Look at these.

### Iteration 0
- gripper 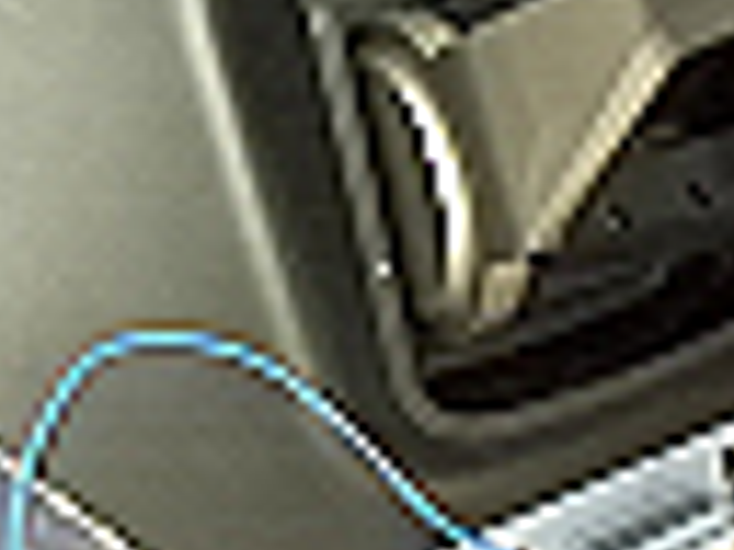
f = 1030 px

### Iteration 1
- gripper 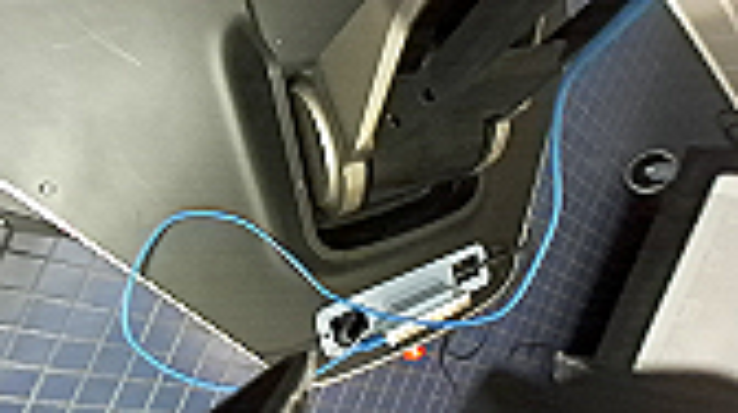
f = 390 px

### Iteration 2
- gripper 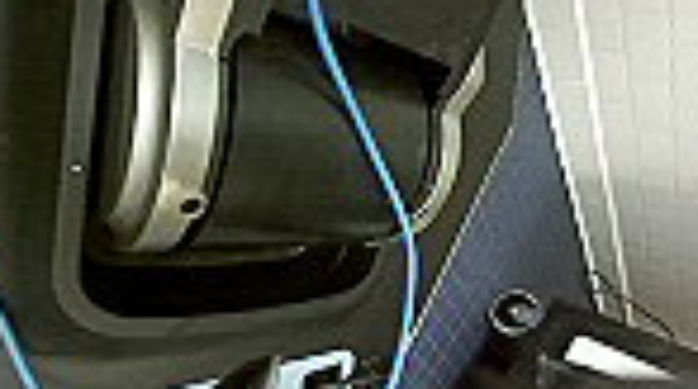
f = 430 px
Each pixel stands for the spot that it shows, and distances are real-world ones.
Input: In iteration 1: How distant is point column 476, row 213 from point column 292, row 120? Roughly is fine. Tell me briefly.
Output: Approximately 0.25 meters.
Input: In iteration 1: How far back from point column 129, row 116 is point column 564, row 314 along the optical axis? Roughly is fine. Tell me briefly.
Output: Approximately 0.88 meters.
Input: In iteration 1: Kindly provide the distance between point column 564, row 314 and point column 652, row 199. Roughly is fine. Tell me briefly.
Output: Straight line: 0.50 meters.
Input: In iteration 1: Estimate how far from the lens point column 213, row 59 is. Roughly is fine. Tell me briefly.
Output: 0.33 meters from the camera.
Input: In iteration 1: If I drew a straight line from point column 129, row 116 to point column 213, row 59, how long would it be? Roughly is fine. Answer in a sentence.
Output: The distance is about 0.08 meters.
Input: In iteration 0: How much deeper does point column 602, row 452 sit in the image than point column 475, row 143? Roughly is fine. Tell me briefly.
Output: Something like 0.11 meters.
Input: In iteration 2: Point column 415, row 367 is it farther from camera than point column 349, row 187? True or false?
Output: True
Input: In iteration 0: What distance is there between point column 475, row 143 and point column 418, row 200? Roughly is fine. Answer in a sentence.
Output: The distance is about 0.03 meters.
